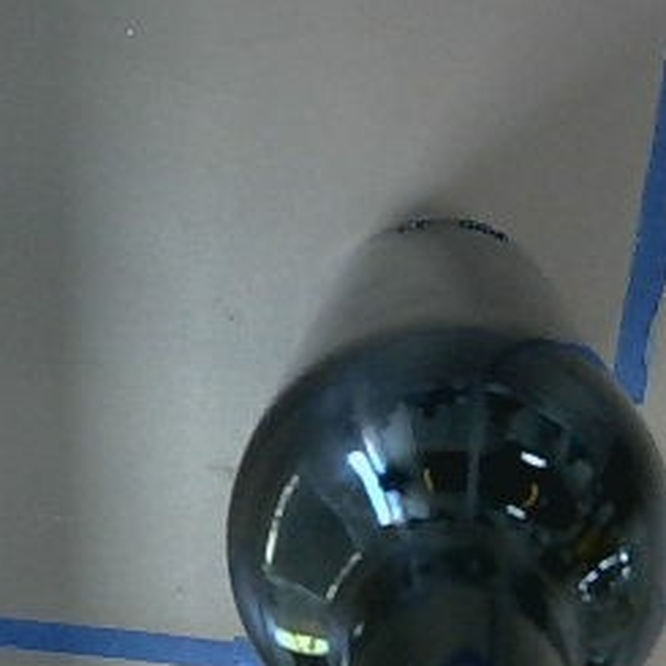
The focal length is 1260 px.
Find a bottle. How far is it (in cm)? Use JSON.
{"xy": [452, 531], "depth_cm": 17.9}
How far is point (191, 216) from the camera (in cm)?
34.0
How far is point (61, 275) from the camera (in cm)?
34.6
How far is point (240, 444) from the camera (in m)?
0.36
